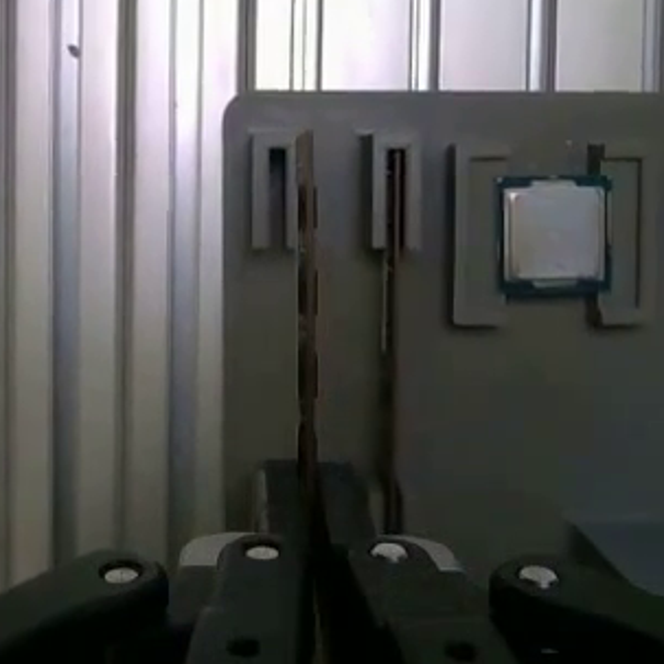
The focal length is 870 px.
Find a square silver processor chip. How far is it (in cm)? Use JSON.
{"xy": [553, 215], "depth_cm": 27.1}
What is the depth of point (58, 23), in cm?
28.5
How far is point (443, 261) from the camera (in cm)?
28.1
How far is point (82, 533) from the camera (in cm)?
29.1
